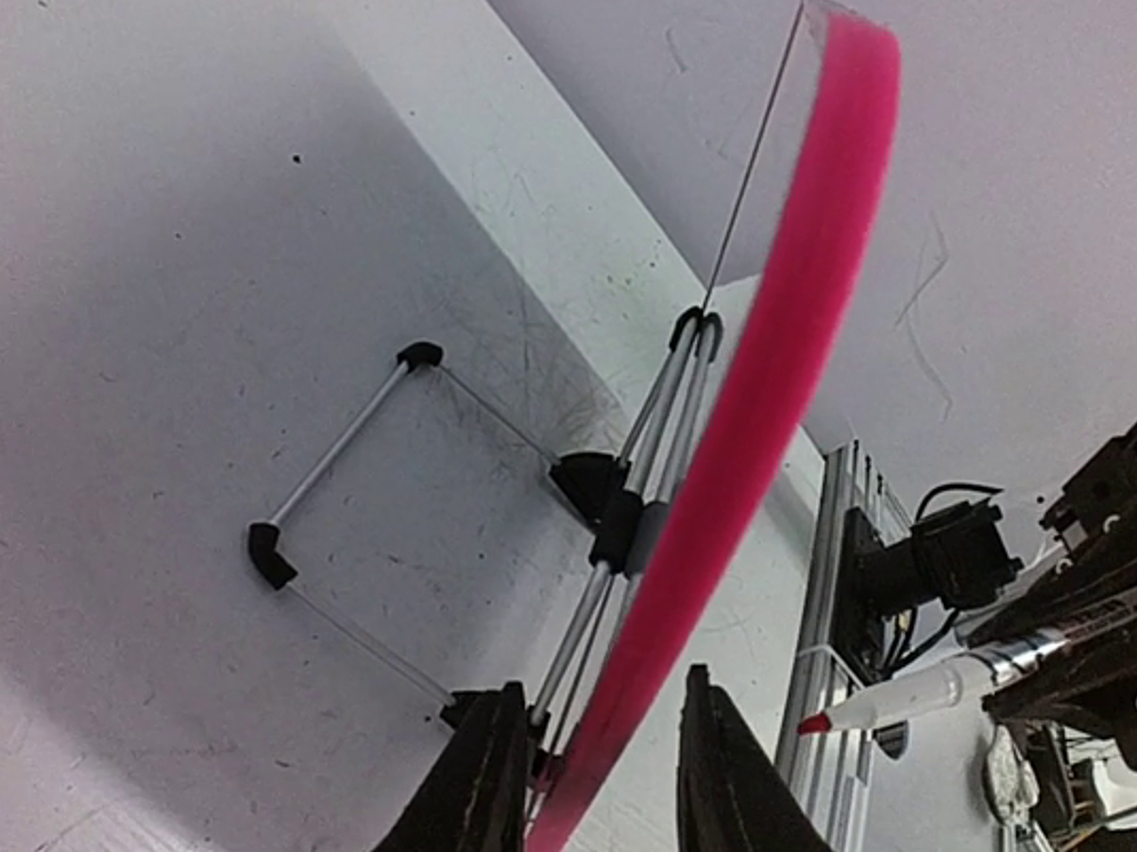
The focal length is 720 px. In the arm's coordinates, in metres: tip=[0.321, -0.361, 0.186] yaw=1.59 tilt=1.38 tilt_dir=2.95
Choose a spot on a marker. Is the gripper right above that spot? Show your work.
Marker: at (980, 672)
Going straight down, the gripper lands at: (201, 795)
Error right in the image: about 0.068 m
Error up in the image: about 0.011 m
Image right, in the arm's axes = (cos(yaw), sin(yaw)) = (cos(1.59), sin(1.59)) = (-0.019, 1.000)
Image up, in the arm's axes = (-sin(yaw), cos(yaw)) = (-1.000, -0.019)
Move = error right * image right + error up * image up = 0.068 * (-0.019, 1.000) + 0.011 * (-1.000, -0.019) = (-0.012, 0.068) m
New position = tip + move = (0.321, -0.361) + (-0.012, 0.068) = (0.309, -0.293) m
Distance to move = sqrt((-0.012)^2 + 0.068^2) = 0.069 m
Lined up (within 0.02 m)? 0.069 >= 0.02, so no
